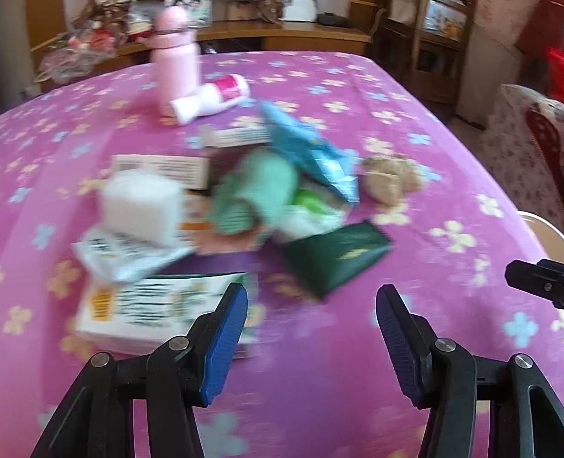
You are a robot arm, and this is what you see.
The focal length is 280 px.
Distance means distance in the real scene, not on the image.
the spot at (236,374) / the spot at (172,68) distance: 38 centimetres
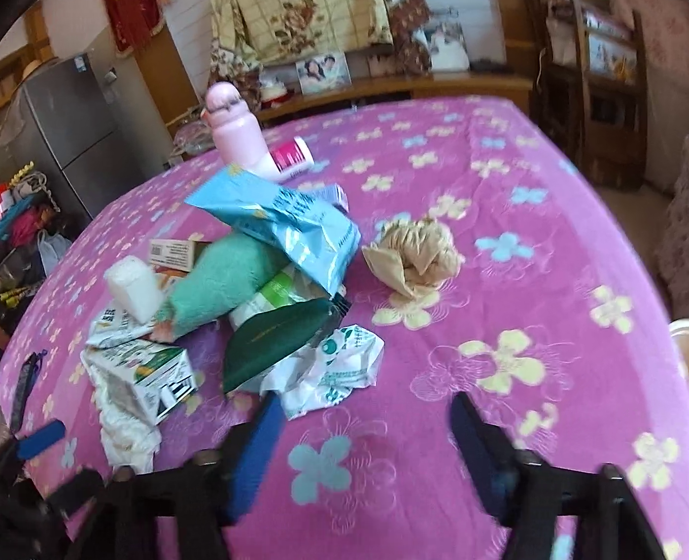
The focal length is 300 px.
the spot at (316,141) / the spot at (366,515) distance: 55 centimetres
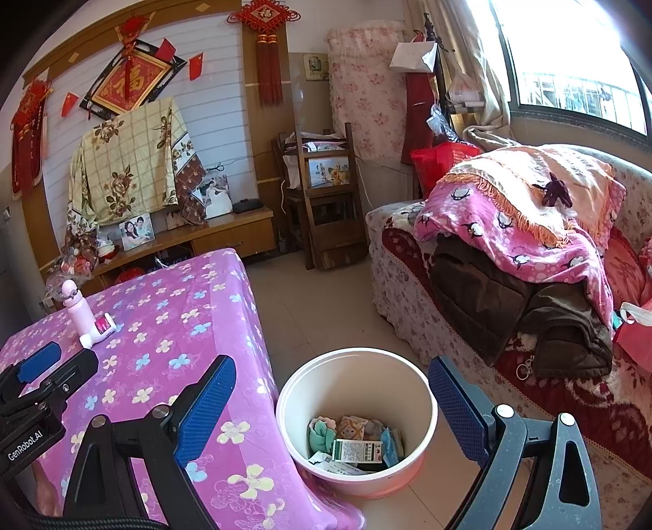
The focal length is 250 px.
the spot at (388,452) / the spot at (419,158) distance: 103 centimetres
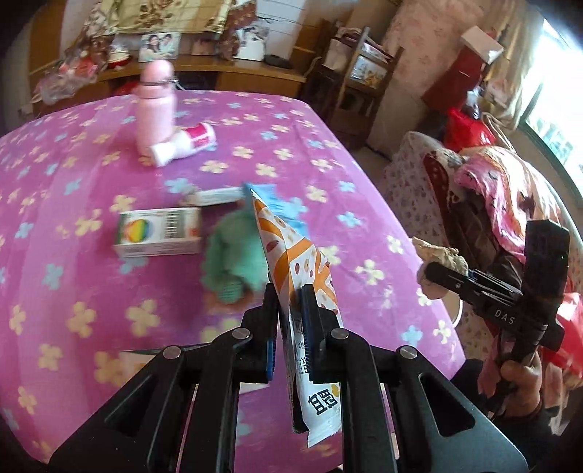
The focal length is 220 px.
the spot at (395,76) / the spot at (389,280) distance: 167 centimetres
